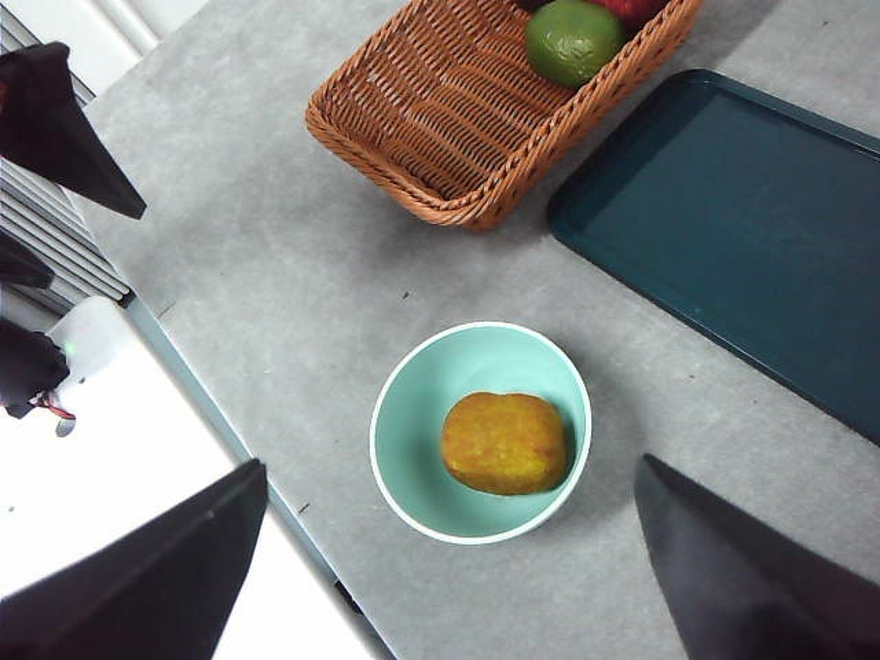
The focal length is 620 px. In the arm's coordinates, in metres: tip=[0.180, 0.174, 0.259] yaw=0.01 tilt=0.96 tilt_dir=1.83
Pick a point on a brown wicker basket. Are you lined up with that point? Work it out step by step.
Brown wicker basket: at (440, 109)
Going straight down, the gripper lands at: (606, 616)
Offset right in the image ≈ -0.082 m
Offset up in the image ≈ 0.373 m
Image right, in the arm's axes = (cos(yaw), sin(yaw)) = (cos(0.01), sin(0.01)) = (1.000, 0.010)
Image up, in the arm's axes = (-sin(yaw), cos(yaw)) = (-0.010, 1.000)
Move = offset right × image right + offset up × image up = -0.082 × (1.000, 0.010) + 0.373 × (-0.010, 1.000) = (-0.086, 0.372) m
New position = tip + move = (0.180, 0.174) + (-0.086, 0.372) = (0.094, 0.546) m
Length of the move = √((-0.086)² + 0.372²) = 0.382 m
Lined up (within 0.02 m)? 0.382 ≥ 0.02, so no
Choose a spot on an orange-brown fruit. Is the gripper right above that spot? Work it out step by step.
Orange-brown fruit: at (505, 442)
Going straight down, the gripper lands at: (606, 616)
Offset right in the image ≈ -0.036 m
Offset up in the image ≈ 0.079 m
Image right, in the arm's axes = (cos(yaw), sin(yaw)) = (cos(0.01), sin(0.01)) = (1.000, 0.010)
Image up, in the arm's axes = (-sin(yaw), cos(yaw)) = (-0.010, 1.000)
Move = offset right × image right + offset up × image up = -0.036 × (1.000, 0.010) + 0.079 × (-0.010, 1.000) = (-0.037, 0.079) m
New position = tip + move = (0.180, 0.174) + (-0.037, 0.079) = (0.143, 0.253) m
Length of the move = √((-0.037)² + 0.079²) = 0.087 m
Lined up (within 0.02 m)? 0.087 ≥ 0.02, so no
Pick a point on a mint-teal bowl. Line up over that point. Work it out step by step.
Mint-teal bowl: at (410, 444)
Going straight down, the gripper lands at: (606, 616)
Offset right in the image ≈ -0.098 m
Offset up in the image ≈ 0.091 m
Image right, in the arm's axes = (cos(yaw), sin(yaw)) = (cos(0.01), sin(0.01)) = (1.000, 0.010)
Image up, in the arm's axes = (-sin(yaw), cos(yaw)) = (-0.010, 1.000)
Move = offset right × image right + offset up × image up = -0.098 × (1.000, 0.010) + 0.091 × (-0.010, 1.000) = (-0.099, 0.090) m
New position = tip + move = (0.180, 0.174) + (-0.099, 0.090) = (0.081, 0.264) m
Length of the move = √((-0.099)² + 0.090²) = 0.134 m
Lined up to begin with (within 0.02 m)? 0.134 ≥ 0.02, so no
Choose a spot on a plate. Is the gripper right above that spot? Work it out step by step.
Plate: at (729, 219)
Going straight down, the gripper lands at: (606, 616)
Offset right in the image ≈ 0.103 m
Offset up in the image ≈ 0.221 m
Image right, in the arm's axes = (cos(yaw), sin(yaw)) = (cos(0.01), sin(0.01)) = (1.000, 0.010)
Image up, in the arm's axes = (-sin(yaw), cos(yaw)) = (-0.010, 1.000)
Move = offset right × image right + offset up × image up = 0.103 × (1.000, 0.010) + 0.221 × (-0.010, 1.000) = (0.101, 0.222) m
New position = tip + move = (0.180, 0.174) + (0.101, 0.222) = (0.281, 0.396) m
Length of the move = √(0.101² + 0.222²) = 0.244 m
Lined up (within 0.02 m)? 0.244 ≥ 0.02, so no
